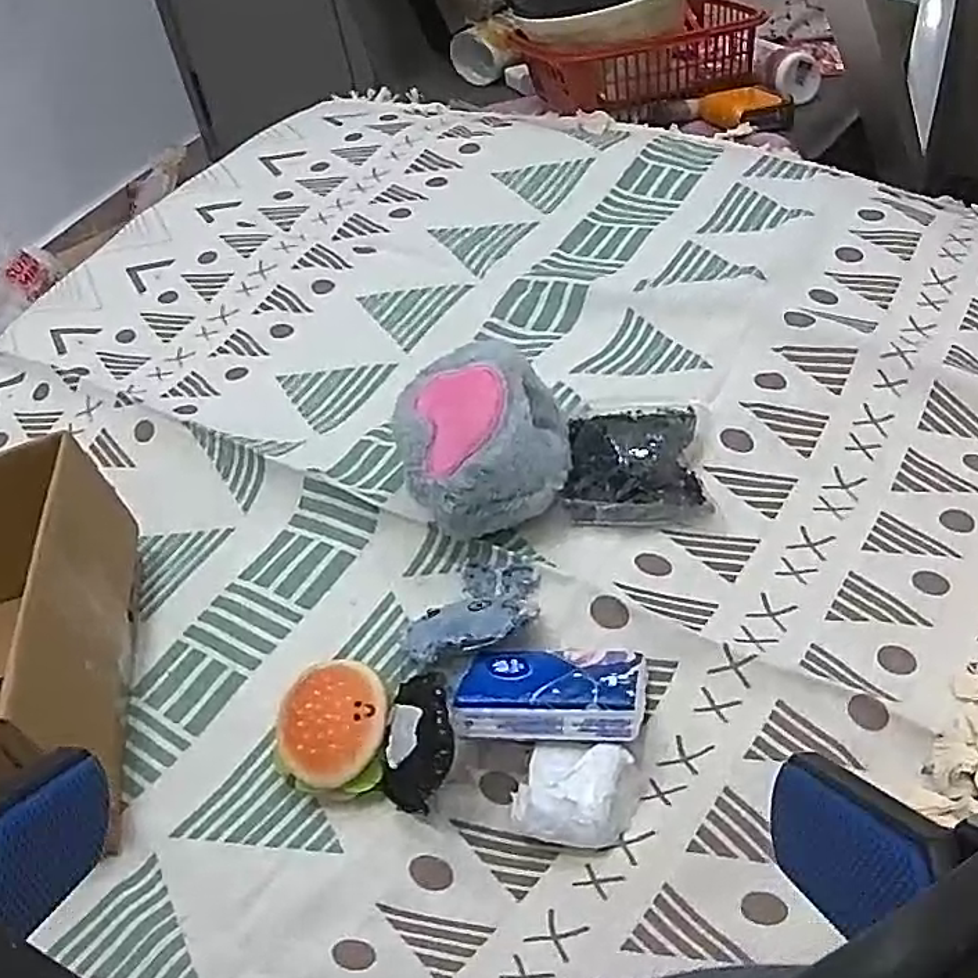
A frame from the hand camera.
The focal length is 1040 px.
closer: the blue tissue pack or the patterned woven cloth near column 971, row 435 = blue tissue pack
the blue tissue pack near column 532, row 697 / the patterned woven cloth near column 971, row 435 distance (cm) = 28.2
the blue tissue pack estimated length (cm) = 7.2
